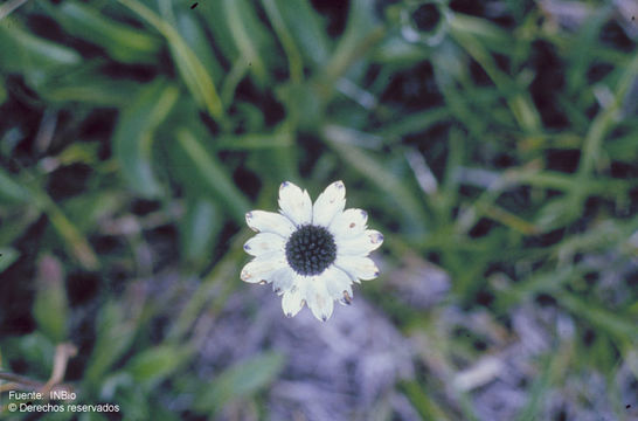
Tell me how far into the scene the cream colored petal located at <360, 243> sits, measured from the camera. Report lengths in inches. Tell me briefly.
Somewhere near 5.2 inches.

Estimate how far the cream colored petal located at <360, 243> lies from the flower petal located at <269, 222> in the physical scene. Report lengths in inches. Tell me briefly.
Somewhere around 0.7 inches.

depth of the green leaf located at <143, 135>
Report lengths in inches. Tell me briefly.
Close to 6.7 inches.

Could you estimate how far the daisy-like flower located at <311, 249> is from the camera? Report lengths in inches. Tell me briefly.
Its depth is about 5.4 inches.

